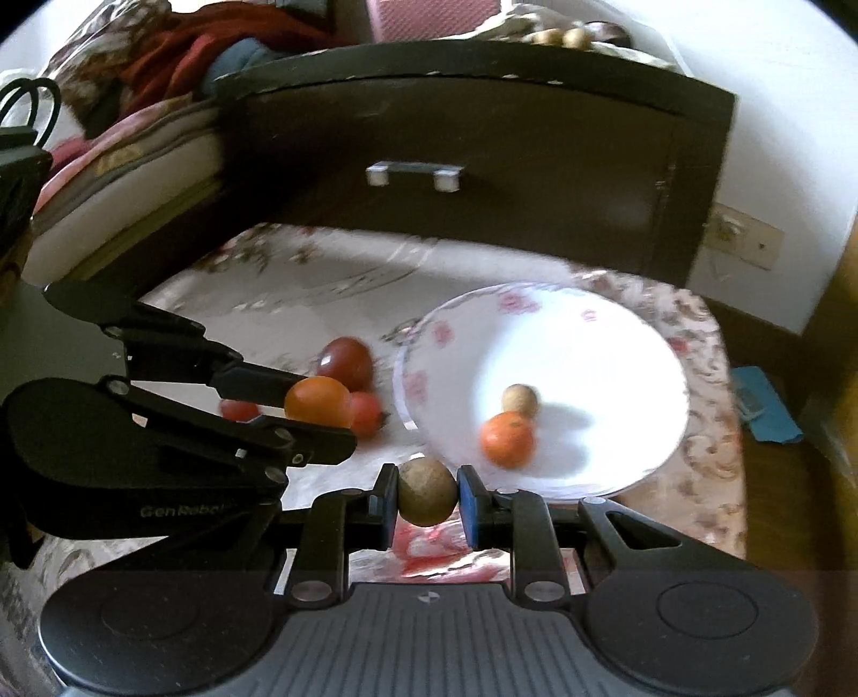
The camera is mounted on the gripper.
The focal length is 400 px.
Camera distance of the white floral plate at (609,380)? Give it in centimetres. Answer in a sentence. The distance between the lens and the white floral plate at (609,380) is 24.0 cm.
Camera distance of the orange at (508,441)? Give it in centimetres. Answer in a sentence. The distance between the lens and the orange at (508,441) is 19.2 cm.
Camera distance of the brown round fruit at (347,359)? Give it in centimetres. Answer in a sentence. The distance between the lens and the brown round fruit at (347,359) is 23.7 cm.
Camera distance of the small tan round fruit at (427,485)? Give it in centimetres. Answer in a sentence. The distance between the lens and the small tan round fruit at (427,485) is 12.4 cm.
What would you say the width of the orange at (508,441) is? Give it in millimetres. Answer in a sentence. The true width of the orange at (508,441) is 28 mm.
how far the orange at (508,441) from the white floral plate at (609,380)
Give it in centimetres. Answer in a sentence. The real-world distance between the orange at (508,441) and the white floral plate at (609,380) is approximately 9.6 cm.
